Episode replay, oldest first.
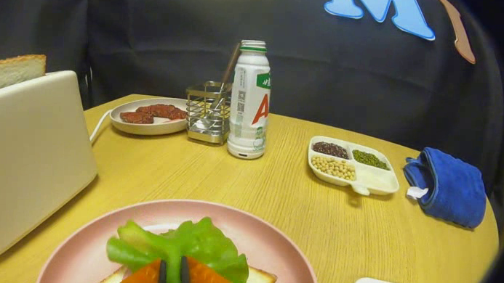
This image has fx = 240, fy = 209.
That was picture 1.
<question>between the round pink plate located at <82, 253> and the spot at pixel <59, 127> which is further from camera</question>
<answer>The spot at pixel <59, 127> is more distant.</answer>
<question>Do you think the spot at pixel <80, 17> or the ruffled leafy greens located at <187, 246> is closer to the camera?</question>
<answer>The ruffled leafy greens located at <187, 246> are closest.</answer>
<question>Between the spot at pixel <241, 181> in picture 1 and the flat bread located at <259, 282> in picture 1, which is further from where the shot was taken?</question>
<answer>The spot at pixel <241, 181> in picture 1 lies farther out.</answer>
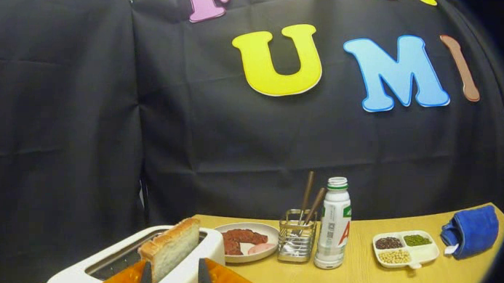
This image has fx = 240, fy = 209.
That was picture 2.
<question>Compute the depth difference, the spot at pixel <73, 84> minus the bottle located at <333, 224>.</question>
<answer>Just about 27.6 cm.</answer>
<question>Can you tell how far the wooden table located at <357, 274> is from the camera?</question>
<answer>The camera is 36.6 cm from the wooden table located at <357, 274>.</answer>
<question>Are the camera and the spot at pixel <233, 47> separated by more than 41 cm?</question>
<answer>yes</answer>
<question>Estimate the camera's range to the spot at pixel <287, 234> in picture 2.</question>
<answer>That's 47.5 cm.</answer>
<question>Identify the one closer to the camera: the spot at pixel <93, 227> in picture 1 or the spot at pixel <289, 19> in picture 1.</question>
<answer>The closer one is the spot at pixel <93, 227> in picture 1.</answer>
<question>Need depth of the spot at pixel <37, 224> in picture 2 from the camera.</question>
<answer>47.2 cm or so.</answer>
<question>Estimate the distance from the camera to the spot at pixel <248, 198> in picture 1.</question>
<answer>Maybe 28.9 cm.</answer>
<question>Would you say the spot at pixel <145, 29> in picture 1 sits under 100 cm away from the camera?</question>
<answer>yes</answer>
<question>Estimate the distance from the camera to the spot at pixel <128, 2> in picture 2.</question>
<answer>101.5 cm, roughly.</answer>
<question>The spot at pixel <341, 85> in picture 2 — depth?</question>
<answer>I'd say 77.9 cm.</answer>
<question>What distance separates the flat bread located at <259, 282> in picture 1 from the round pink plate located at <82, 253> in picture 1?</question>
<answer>Roughly 15.0 cm in a straight line.</answer>
